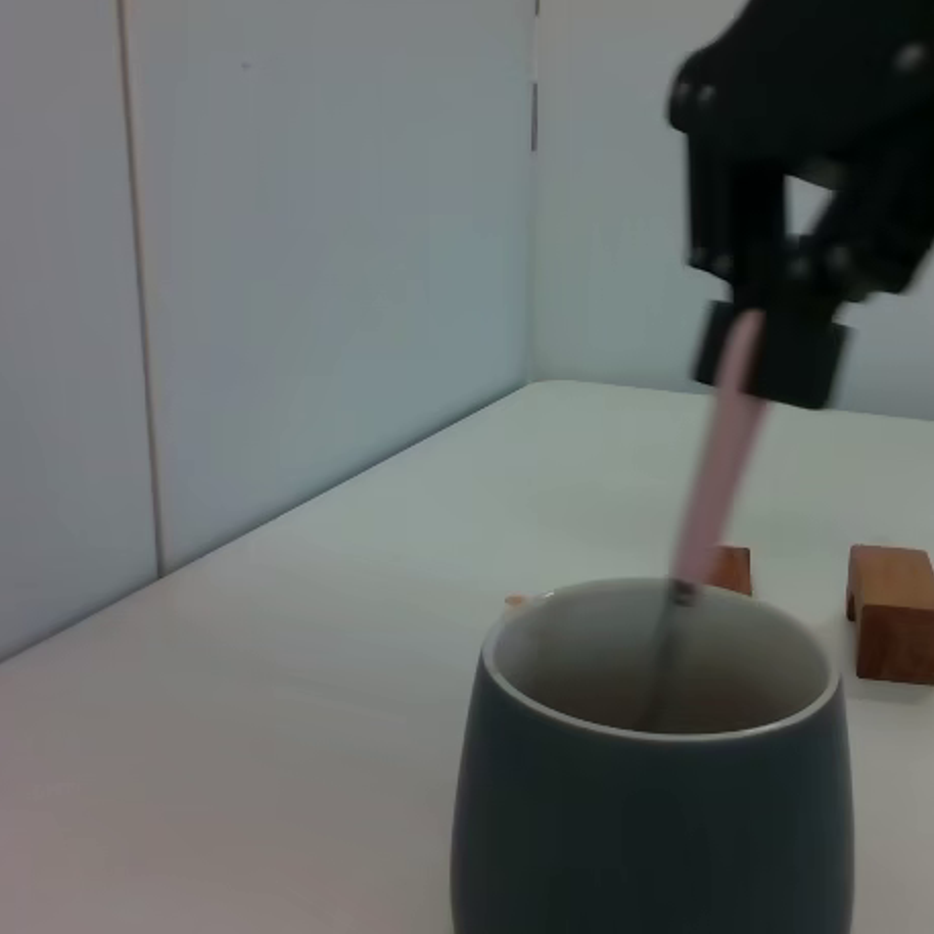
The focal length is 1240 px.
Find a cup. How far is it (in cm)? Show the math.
Location: (599, 826)
Endpoints: (462, 757), (847, 757)
Apparent span = 847 - 462 = 385 px
True span ≈ 8.0 cm
Depth = focal length · true span / apparent span = 1240 · 8.0 / 385 = 25.8 cm
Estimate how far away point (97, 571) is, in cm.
49.5
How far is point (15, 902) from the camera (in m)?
0.33
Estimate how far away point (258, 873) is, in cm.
34.3
